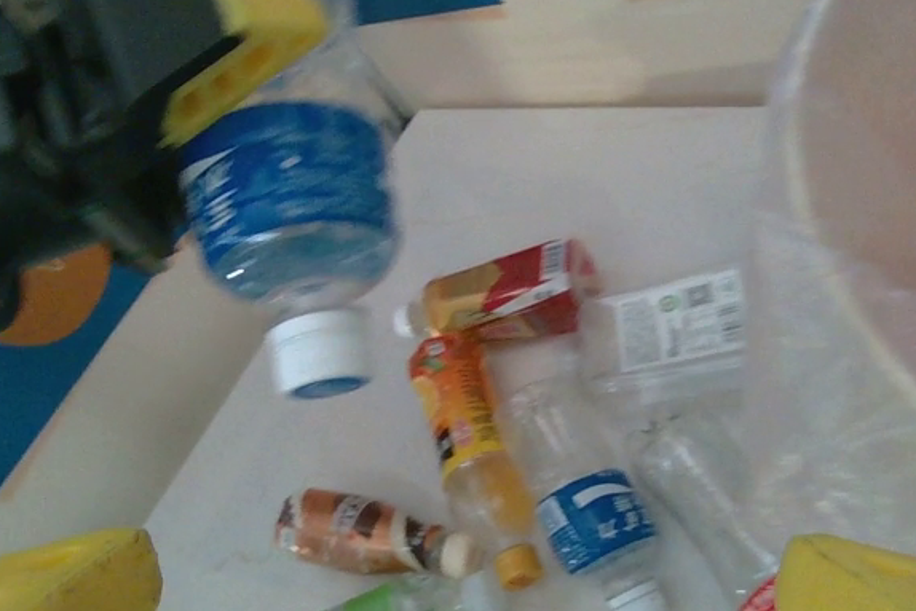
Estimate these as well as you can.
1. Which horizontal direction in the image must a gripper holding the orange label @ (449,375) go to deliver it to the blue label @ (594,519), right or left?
right
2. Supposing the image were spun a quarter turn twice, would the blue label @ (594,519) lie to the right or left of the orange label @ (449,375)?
left
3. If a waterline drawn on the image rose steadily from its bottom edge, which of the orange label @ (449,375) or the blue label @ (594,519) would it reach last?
the orange label
